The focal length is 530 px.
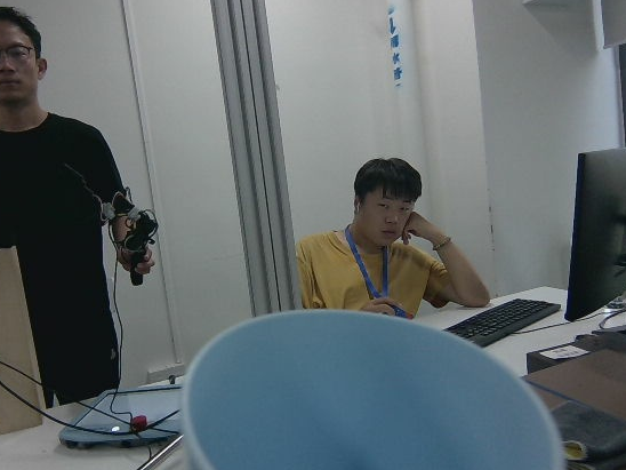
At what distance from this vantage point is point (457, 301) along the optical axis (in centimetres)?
168.3

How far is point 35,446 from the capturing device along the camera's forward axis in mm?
1019

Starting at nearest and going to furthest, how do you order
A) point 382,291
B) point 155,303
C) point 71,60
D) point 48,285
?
point 48,285
point 382,291
point 71,60
point 155,303

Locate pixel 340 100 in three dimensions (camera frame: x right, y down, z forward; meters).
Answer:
(0.149, -0.719, 2.846)

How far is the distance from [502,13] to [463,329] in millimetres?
1694

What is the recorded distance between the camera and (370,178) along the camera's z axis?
66.44 inches

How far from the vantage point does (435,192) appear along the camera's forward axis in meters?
2.67

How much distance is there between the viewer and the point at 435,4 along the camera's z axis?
253.1cm

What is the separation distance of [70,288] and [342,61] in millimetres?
1929

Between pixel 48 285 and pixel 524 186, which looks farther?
pixel 524 186

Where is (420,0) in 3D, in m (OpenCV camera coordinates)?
(0.523, -1.137, 2.604)

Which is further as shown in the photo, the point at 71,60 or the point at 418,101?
the point at 418,101

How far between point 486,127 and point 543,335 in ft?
4.33

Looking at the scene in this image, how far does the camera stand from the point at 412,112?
2666 mm

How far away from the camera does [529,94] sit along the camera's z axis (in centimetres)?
253.1

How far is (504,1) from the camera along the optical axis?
8.018 ft

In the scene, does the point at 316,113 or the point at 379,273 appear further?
the point at 316,113

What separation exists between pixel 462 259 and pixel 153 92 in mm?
1590

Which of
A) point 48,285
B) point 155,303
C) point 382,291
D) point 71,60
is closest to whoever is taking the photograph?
point 48,285

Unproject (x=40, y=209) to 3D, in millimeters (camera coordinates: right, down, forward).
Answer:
(-757, -70, 1452)

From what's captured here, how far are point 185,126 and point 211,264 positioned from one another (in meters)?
0.67

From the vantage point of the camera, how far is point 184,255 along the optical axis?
2528 mm

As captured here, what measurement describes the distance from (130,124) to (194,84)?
356 mm
